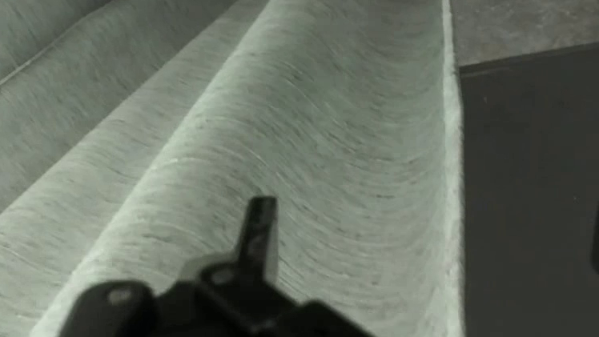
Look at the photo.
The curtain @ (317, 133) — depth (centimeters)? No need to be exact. 51 centimeters
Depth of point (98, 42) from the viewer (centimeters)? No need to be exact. 102 centimeters
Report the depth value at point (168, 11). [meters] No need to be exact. 1.21 meters
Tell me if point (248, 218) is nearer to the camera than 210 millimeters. yes
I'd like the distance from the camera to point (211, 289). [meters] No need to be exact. 0.11 meters
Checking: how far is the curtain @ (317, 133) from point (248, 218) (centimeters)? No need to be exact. 37 centimeters
